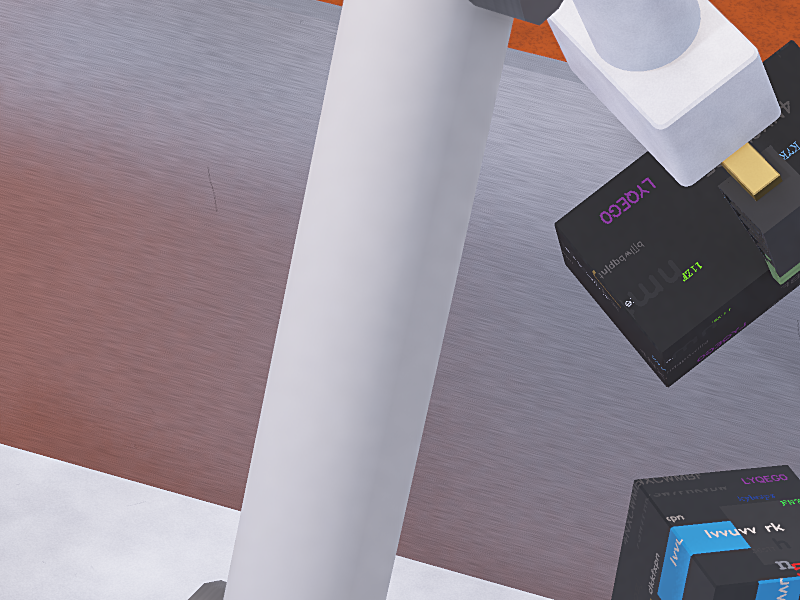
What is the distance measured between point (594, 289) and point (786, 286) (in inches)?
3.48

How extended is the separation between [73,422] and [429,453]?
0.200m

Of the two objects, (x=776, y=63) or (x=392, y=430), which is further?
(x=776, y=63)

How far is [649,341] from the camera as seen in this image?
1.474m

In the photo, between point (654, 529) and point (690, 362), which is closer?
point (654, 529)

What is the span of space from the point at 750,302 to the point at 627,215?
0.070 meters

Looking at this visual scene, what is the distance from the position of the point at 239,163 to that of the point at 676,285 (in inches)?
11.34

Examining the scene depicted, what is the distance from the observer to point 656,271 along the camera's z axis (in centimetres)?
147.8

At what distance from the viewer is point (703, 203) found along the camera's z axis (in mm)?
1484

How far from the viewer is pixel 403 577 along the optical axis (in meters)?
1.497

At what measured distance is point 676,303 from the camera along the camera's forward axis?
147.3 centimetres

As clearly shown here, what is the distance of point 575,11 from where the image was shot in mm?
1400

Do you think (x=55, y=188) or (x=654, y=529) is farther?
(x=55, y=188)

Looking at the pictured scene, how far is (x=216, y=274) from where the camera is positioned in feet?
5.582

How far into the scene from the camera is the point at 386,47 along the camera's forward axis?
3.410 ft

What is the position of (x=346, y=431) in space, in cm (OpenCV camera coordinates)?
(-1.8, 4.3, 108.1)

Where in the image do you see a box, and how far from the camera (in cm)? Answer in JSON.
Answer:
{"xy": [680, 248], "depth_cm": 147.9}

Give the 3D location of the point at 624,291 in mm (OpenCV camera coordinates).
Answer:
(100, -4, 1477)
